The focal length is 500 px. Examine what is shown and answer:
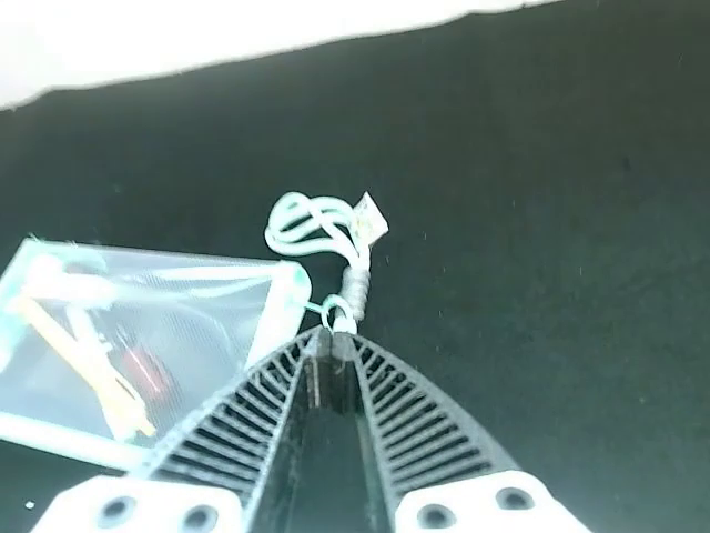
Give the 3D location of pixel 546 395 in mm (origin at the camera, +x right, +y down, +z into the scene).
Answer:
(91, 65, 253)

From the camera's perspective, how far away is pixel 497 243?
311 millimetres

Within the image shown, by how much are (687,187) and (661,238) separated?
0.048m

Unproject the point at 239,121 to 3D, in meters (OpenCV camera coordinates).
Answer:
(-0.108, -0.123, 0.424)

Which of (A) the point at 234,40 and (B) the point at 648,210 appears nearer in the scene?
(B) the point at 648,210

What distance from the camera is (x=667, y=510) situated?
0.216 meters

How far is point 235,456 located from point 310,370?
0.034 metres

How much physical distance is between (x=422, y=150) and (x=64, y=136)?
325 millimetres

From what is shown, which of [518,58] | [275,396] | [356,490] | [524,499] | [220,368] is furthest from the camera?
[518,58]

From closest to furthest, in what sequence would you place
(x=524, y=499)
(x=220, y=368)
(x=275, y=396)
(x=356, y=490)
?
(x=524, y=499) → (x=275, y=396) → (x=356, y=490) → (x=220, y=368)

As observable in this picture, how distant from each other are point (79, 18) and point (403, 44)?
29.2 cm

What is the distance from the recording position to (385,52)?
45.0cm

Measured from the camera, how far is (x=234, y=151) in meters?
0.401

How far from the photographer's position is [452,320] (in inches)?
11.26

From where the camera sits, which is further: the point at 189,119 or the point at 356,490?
the point at 189,119

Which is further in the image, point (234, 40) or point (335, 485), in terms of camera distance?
point (234, 40)

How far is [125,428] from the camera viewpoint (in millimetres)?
287

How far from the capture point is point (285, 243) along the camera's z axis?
0.343m

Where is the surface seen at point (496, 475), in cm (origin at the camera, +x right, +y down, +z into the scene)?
(2.1, 3.4, 8.2)

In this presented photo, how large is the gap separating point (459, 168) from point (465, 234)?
0.197 feet

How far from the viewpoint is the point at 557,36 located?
424mm

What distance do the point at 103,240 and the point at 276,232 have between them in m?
0.132

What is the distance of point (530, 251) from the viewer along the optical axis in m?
0.304
